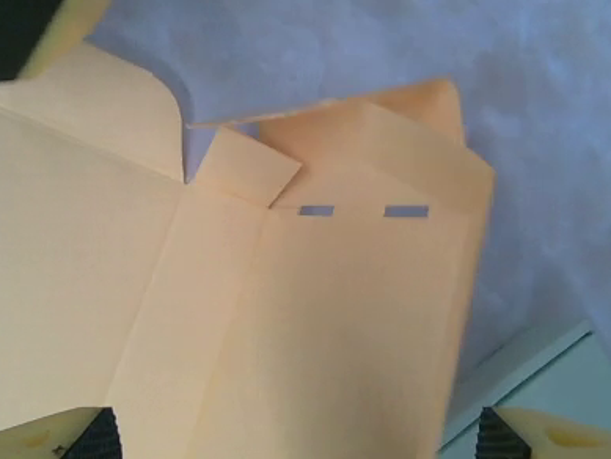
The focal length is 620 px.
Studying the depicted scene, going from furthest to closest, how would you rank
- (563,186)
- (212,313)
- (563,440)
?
(563,186), (212,313), (563,440)

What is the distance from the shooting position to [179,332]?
0.852 feet

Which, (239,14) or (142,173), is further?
(239,14)

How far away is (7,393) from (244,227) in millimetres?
115

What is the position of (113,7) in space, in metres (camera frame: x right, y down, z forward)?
(-0.087, -0.101, 0.275)

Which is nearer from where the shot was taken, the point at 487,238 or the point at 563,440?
the point at 563,440

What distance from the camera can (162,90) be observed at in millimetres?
275

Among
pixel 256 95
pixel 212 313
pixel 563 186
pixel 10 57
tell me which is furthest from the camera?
pixel 563 186

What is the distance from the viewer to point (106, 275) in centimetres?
25.3

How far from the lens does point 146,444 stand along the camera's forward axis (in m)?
0.248

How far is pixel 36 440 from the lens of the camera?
80mm

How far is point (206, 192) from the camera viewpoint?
27.4 cm

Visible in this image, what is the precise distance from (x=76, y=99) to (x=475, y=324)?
21.5 cm

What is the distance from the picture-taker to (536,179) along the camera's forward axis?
1.110ft

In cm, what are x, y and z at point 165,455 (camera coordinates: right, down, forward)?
(-5.6, 9.0, 25.0)

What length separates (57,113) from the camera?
25.7cm

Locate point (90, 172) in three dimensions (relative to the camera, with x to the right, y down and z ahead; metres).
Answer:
(-0.091, -0.024, 0.258)

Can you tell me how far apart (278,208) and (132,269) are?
67 millimetres

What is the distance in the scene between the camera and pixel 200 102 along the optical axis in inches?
11.04

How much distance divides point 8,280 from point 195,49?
5.12 inches

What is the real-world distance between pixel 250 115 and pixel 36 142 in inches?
3.69

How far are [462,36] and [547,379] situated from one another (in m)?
0.186
